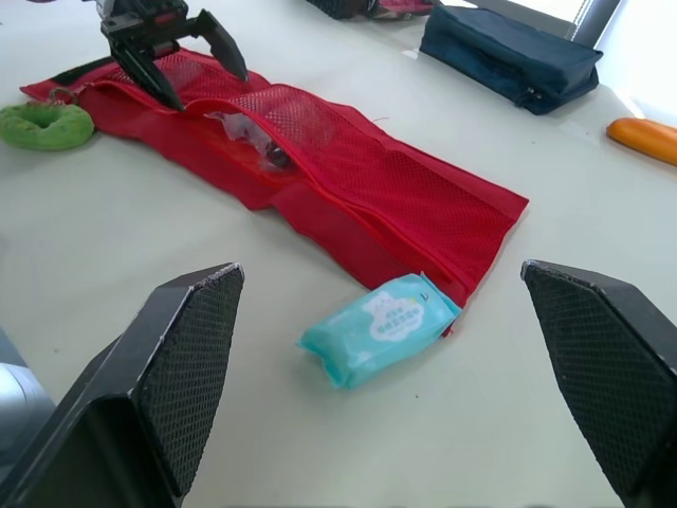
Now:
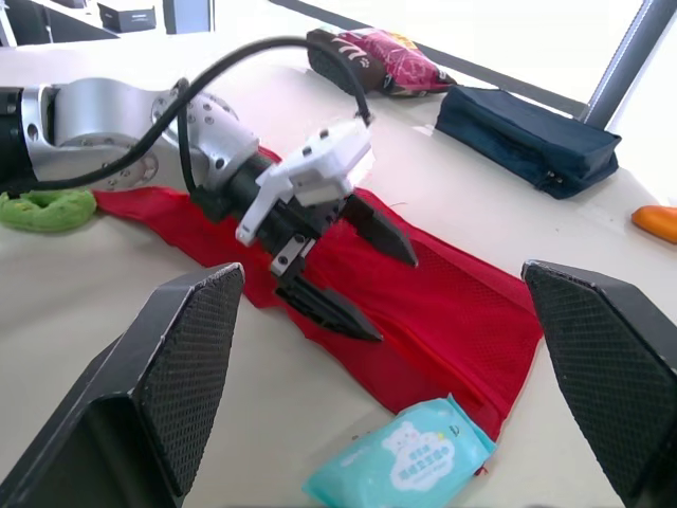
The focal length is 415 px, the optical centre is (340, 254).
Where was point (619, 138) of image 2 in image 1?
[601, 53]
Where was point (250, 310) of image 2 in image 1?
[245, 213]
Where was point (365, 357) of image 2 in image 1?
[349, 247]
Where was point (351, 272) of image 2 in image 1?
[336, 178]
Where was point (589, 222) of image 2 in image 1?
[565, 136]
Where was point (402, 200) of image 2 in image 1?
[385, 115]
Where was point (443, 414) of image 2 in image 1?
[415, 285]
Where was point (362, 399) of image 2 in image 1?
[346, 281]
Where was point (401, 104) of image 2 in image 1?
[386, 27]
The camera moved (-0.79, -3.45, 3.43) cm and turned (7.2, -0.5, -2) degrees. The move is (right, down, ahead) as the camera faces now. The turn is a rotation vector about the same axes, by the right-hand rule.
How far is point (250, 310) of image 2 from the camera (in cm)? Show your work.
Match in image 1: (245, 213)
Lens distortion: small
With the camera's turn undone = (245, 213) rotated by (-7.2, 0.5, 2) degrees = (250, 262)
Shift in y = 262 - 310 = -48 px
Pixels from centre = 262 - 254 = 8 px
Depth = (focal length * move down - pixels from centre * move ahead) / shift = (415 * (-3.45) - 8 * 3.43) / (-48) = (-1431.75 - 27.44) / (-48) = -1459.19 / (-48) = 30.4 cm
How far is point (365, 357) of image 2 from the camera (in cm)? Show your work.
Match in image 1: (349, 247)
Lens distortion: small
With the camera's turn undone = (349, 247) rotated by (-7.2, 0.5, 2) degrees = (352, 300)
Shift in y = 300 - 357 = -57 px
Pixels from centre = 300 - 254 = 46 px
Depth = (focal length * move down - pixels from centre * move ahead) / shift = (415 * (-3.45) - 46 * 3.43) / (-57) = (-1431.75 - 157.78) / (-57) = -1589.53 / (-57) = 27.9 cm
